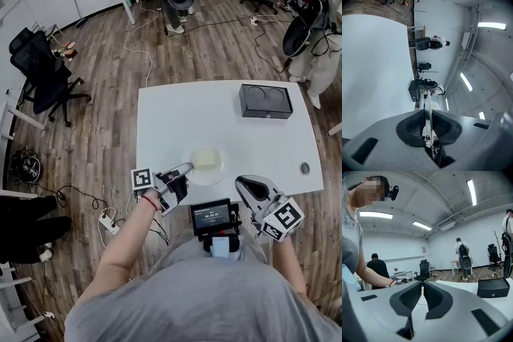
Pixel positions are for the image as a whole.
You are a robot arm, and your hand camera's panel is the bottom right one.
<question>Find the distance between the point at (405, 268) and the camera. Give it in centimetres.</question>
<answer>Depth: 288.7 cm.</answer>
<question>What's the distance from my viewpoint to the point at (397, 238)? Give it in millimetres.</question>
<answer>I'd say 2745 mm.</answer>
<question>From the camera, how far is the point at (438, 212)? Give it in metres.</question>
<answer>The point at (438, 212) sits about 2.228 m away.</answer>
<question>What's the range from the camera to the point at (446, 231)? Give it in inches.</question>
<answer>I'd say 134.5 in.</answer>
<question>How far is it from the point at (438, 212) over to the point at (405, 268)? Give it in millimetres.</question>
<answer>My estimate is 3834 mm.</answer>
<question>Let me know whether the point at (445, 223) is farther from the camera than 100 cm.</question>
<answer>yep</answer>
